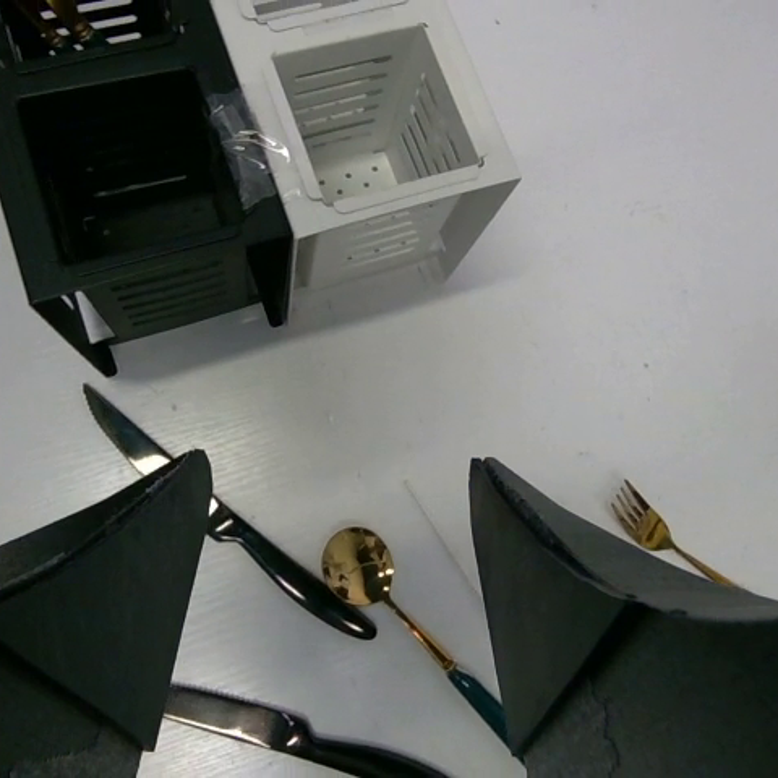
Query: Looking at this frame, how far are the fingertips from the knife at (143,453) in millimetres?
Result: about 242 millimetres
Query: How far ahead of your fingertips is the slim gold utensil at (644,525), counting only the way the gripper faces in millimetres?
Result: about 109 millimetres
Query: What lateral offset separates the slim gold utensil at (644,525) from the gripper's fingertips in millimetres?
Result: 182 millimetres to the right
